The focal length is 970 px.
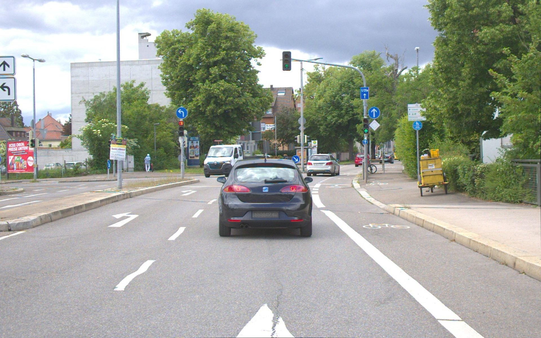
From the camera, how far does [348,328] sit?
8.75m

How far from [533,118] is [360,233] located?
6580mm

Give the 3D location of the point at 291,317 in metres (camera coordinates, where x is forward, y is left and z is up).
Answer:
(9.55, -0.23, -1.49)

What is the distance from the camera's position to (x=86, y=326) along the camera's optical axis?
8706mm

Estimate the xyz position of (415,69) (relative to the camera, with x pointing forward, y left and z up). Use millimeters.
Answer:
(63664, -9667, 6291)

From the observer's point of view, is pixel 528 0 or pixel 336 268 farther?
pixel 528 0

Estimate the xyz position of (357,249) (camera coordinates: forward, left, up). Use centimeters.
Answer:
(1592, -147, -138)

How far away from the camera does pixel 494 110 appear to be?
88.6 feet

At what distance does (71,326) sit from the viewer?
8696 millimetres

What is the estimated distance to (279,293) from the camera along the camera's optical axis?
10933 millimetres

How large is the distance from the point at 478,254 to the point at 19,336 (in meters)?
8.92

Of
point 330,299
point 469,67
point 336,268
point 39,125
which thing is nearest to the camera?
point 330,299

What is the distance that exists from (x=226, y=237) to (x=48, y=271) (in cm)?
511

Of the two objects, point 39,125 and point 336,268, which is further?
point 39,125

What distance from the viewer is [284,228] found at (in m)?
16.7

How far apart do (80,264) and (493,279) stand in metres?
5.78

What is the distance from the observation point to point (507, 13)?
87.9 ft

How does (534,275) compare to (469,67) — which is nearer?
(534,275)

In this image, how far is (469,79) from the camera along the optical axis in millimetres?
27527

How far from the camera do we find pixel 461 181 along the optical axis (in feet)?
103

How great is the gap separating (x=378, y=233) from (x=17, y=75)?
7982 mm

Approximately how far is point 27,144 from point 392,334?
74.2 m

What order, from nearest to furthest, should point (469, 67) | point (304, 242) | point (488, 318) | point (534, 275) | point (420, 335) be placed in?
1. point (420, 335)
2. point (488, 318)
3. point (534, 275)
4. point (304, 242)
5. point (469, 67)
